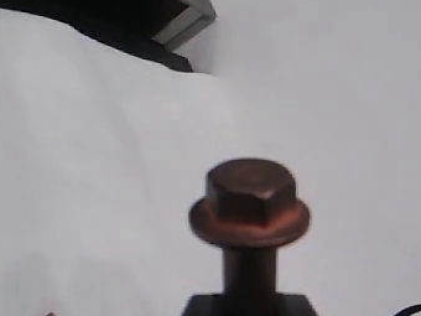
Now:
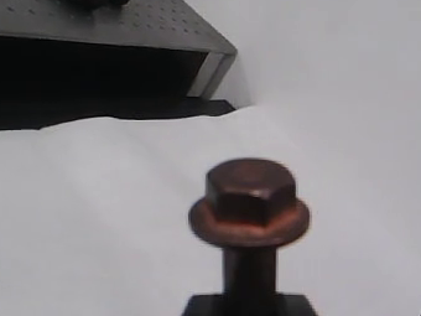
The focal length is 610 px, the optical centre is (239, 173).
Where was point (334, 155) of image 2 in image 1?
[269, 152]
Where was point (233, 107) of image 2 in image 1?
[192, 68]
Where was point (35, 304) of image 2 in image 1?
out of view
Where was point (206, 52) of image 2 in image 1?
[186, 5]
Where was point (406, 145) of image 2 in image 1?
[337, 168]
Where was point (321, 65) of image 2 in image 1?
[290, 63]
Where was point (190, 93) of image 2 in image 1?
[155, 37]
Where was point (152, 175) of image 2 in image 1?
[92, 101]
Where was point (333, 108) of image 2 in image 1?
[285, 108]
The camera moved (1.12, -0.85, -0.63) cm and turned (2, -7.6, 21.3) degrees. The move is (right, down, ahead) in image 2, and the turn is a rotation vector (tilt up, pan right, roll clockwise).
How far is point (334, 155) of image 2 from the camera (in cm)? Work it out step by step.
Match in image 1: (269, 152)
Lens distortion: small
With the camera's turn undone = (269, 152) rotated by (-2, 7.6, -21.3) degrees = (343, 148)
Shift in x = 343 − 334 = 9 px, too small to triangulate
Depth ≈ 79.5 cm
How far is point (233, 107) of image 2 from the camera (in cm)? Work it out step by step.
Match in image 1: (192, 68)
Lens distortion: small
With the camera's turn undone = (192, 68) rotated by (-2, 7.6, -21.3) degrees = (241, 99)
Shift in x = 241 − 233 = 8 px, too small to triangulate
Depth ≈ 86.3 cm
